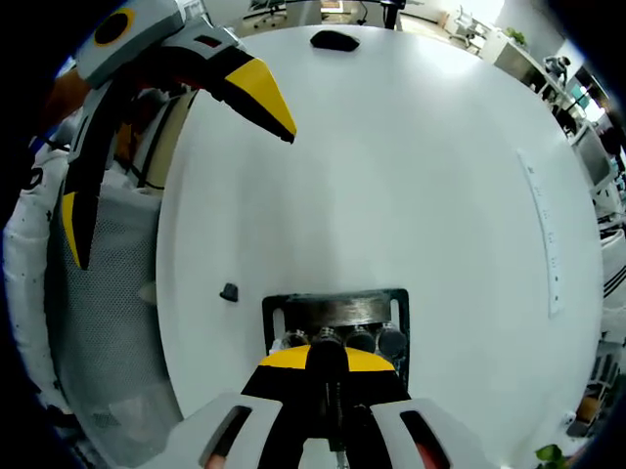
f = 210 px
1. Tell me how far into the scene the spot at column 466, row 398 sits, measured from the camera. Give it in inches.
Around 6.4 in.
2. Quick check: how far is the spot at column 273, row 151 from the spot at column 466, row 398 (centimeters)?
About 38.9 cm apart.
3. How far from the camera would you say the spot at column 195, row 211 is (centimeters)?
Maybe 20.9 cm.
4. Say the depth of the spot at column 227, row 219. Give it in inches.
Around 8.1 in.
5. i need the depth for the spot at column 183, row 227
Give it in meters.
It's about 0.206 m away.
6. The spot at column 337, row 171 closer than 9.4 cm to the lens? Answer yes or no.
No.
